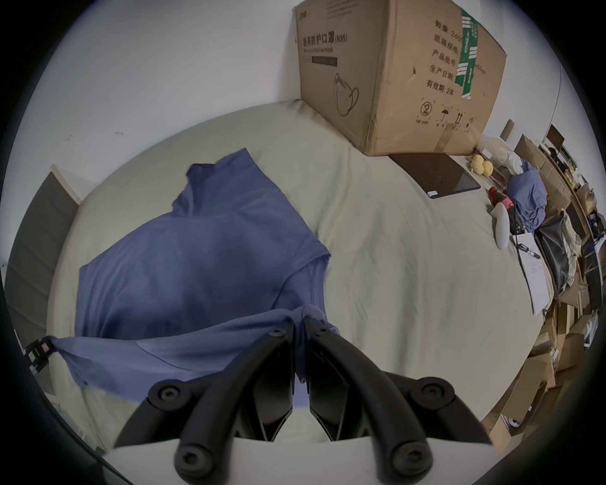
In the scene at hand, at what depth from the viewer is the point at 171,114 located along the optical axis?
51.7 centimetres

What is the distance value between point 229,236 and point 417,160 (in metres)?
0.470

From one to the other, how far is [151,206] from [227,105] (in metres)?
0.596

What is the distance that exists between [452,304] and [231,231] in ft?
1.145

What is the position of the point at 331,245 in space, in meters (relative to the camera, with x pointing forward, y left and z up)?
(0.250, -0.040, -0.004)

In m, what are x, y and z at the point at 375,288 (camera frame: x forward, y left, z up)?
(0.216, -0.094, -0.059)

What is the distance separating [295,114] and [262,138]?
209 mm

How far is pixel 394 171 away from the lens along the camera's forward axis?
0.342 meters

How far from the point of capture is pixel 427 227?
10.37 inches

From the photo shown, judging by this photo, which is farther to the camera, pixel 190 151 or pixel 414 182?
pixel 190 151

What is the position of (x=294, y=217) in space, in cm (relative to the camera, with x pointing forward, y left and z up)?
(26.5, 1.3, 3.8)

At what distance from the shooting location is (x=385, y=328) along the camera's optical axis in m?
0.189

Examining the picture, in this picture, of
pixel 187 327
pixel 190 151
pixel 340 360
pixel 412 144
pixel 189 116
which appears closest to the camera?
pixel 340 360

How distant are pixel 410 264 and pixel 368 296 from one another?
83 millimetres

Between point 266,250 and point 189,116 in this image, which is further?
point 189,116

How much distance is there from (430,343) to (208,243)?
0.344 meters

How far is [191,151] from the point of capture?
435 mm

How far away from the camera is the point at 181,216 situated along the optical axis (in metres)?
0.276

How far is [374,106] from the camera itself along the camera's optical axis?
0.273 metres

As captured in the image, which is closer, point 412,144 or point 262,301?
point 262,301

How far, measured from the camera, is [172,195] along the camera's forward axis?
1.081ft

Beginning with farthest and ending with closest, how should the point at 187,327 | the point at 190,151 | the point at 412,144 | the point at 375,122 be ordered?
the point at 190,151 > the point at 412,144 > the point at 375,122 > the point at 187,327

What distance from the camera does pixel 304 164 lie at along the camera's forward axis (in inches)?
13.89
